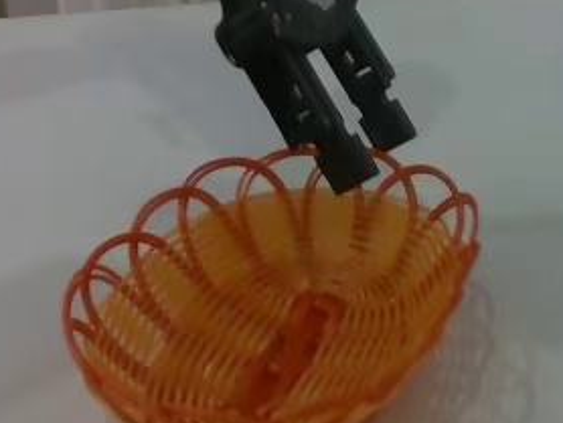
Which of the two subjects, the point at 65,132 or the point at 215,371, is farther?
the point at 65,132

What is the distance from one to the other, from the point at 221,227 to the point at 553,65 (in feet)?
0.950

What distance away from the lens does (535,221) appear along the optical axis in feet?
1.703

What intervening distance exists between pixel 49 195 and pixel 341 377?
19.4cm

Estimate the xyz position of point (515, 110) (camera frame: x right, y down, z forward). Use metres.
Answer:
(0.120, -0.052, 0.624)

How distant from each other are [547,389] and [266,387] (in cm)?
9.6

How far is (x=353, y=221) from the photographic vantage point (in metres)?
0.457

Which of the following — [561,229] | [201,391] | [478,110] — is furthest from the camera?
[478,110]

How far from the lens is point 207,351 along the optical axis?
0.427 meters

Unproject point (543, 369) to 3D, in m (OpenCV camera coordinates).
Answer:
(0.092, 0.055, 0.426)

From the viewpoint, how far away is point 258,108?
62.6cm

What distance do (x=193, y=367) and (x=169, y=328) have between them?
2.2 cm

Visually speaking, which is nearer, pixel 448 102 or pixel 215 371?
pixel 215 371

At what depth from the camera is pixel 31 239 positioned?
507 mm

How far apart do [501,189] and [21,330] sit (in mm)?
222

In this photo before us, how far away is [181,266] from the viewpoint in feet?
1.498

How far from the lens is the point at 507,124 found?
23.97 inches

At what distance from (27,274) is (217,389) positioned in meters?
0.114

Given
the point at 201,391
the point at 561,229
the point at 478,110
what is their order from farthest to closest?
1. the point at 478,110
2. the point at 561,229
3. the point at 201,391

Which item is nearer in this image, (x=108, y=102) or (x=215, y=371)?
(x=215, y=371)

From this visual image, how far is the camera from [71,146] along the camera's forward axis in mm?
585

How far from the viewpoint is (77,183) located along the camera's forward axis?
553 millimetres

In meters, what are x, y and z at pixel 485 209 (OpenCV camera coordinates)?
(0.088, -0.001, 0.529)
